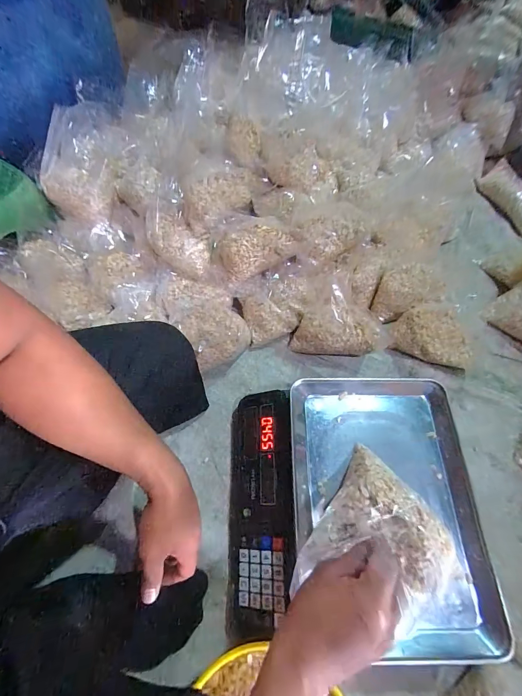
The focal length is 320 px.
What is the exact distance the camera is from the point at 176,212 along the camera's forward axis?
0.599 metres

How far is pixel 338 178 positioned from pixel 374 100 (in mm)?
605

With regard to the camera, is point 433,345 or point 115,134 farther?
point 115,134

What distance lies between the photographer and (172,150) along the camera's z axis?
2.116ft

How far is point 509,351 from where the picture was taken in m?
0.637

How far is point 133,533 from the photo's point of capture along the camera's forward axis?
483 mm

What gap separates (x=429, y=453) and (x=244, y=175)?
1.867 ft

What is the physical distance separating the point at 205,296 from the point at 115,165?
1.197 feet

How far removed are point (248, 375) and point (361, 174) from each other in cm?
48.6

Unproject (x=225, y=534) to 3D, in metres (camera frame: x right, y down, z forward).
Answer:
(-0.054, 0.283, 0.479)

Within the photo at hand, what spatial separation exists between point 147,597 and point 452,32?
1.861 m

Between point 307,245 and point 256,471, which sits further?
point 307,245

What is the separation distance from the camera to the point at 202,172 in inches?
23.30

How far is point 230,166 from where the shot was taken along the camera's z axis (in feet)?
1.979

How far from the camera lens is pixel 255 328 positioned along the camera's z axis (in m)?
0.609

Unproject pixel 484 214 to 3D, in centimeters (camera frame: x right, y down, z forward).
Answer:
(57.5, -34.4, 81.4)

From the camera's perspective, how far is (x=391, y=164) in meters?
0.766

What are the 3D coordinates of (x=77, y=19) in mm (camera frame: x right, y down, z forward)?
(-309, -554, 533)

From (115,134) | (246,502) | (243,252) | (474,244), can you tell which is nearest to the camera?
(246,502)

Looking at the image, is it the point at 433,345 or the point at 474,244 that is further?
the point at 474,244

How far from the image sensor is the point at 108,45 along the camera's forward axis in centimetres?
56.2

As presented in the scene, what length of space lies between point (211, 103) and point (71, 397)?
73.4 centimetres

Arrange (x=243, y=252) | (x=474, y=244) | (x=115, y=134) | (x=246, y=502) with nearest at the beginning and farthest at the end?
(x=246, y=502) → (x=243, y=252) → (x=115, y=134) → (x=474, y=244)
